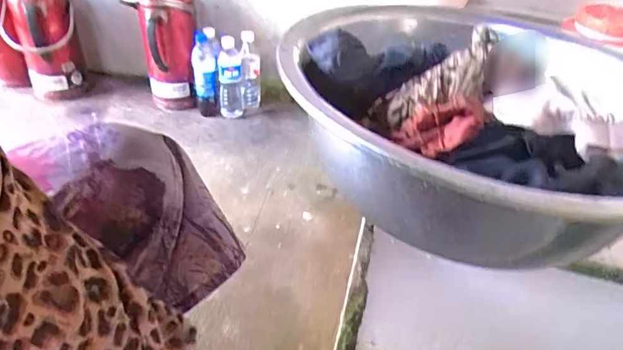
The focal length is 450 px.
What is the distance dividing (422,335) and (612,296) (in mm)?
216

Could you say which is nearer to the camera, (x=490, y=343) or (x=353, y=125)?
(x=353, y=125)

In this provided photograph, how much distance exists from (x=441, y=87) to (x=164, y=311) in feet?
1.04

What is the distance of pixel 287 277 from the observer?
33.34 inches

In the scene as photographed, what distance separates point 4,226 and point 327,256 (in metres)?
0.70

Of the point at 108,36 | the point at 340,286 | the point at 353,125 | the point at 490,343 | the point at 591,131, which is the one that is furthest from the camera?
the point at 108,36

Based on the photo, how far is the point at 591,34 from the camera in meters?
1.02

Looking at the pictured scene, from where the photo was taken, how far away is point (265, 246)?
96.0cm

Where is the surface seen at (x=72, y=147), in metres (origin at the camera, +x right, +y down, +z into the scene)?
(-0.182, -0.021, 0.346)

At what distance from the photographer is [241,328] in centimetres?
78.7

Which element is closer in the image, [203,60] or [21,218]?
[21,218]

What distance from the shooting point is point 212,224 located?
0.43 metres

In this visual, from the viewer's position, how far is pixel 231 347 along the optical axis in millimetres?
773

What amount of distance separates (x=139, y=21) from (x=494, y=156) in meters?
1.15

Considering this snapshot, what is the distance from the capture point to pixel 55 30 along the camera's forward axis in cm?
126.4

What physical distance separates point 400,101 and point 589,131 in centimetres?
17.6

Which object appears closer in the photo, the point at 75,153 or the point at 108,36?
the point at 75,153

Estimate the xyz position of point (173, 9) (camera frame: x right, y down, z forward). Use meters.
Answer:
(-0.355, -0.426, 1.169)

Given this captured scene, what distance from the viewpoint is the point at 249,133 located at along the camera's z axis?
127.8 centimetres

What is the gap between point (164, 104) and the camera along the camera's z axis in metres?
1.37

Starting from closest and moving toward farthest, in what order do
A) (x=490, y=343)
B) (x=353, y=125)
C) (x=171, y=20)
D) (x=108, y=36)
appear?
(x=353, y=125) < (x=490, y=343) < (x=171, y=20) < (x=108, y=36)

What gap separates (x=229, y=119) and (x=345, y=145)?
1034 mm

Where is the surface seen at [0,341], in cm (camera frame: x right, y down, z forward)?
(-15.8, 8.5, 23.1)
